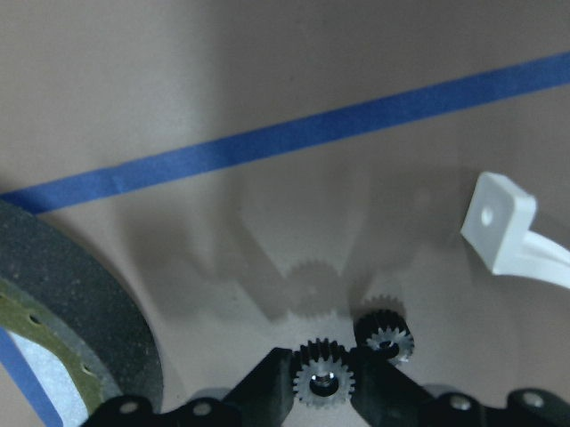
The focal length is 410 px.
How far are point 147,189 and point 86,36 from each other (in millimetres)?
48

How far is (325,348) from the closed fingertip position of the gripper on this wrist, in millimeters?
18

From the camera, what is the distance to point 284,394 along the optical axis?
0.126 metres

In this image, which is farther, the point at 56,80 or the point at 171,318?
the point at 171,318

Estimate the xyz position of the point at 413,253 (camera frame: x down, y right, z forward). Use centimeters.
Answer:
(1.4, 4.7, 15.3)

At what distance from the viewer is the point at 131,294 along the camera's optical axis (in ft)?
0.510

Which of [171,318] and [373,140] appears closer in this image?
[373,140]

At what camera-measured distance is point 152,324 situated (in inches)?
6.37

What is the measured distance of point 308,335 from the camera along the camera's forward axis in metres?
0.167

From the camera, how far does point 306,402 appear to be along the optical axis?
111 mm

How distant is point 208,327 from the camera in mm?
164

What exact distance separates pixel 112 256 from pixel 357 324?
0.097 meters

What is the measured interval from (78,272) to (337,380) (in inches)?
3.61

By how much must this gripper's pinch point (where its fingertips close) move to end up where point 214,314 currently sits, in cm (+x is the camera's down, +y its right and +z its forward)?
(-1.9, -4.1, 0.1)

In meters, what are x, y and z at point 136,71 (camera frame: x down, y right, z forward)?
(-0.043, -0.045, 0.123)

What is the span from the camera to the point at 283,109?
130mm

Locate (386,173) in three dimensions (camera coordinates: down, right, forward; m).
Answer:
(-0.014, 0.033, 0.140)

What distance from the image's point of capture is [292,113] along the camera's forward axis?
0.428 ft

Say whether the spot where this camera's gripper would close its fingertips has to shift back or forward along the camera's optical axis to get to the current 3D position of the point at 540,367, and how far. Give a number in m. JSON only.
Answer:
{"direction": "forward", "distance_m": 0.020}

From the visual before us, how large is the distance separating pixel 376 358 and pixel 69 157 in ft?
0.380

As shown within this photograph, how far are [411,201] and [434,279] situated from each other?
0.035 m

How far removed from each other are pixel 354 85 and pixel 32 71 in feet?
0.316

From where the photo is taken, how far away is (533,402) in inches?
3.70

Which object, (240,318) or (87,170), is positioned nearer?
(87,170)

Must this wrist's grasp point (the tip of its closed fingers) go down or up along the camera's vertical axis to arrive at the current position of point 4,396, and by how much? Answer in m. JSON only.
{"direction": "down", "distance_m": 0.019}
